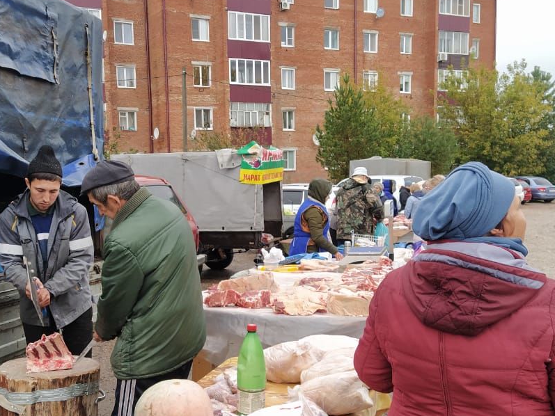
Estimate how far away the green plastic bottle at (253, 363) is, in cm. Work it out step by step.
Edges: (250, 324), (250, 413)
Physical size ≈ 39.0 cm
Size in the image = 413 − 324 = 89 px
Focal length ≈ 620 px
Distance = focal length × physical size ÷ size in the image = 620 × 39.0 ÷ 89 = 271.7 cm
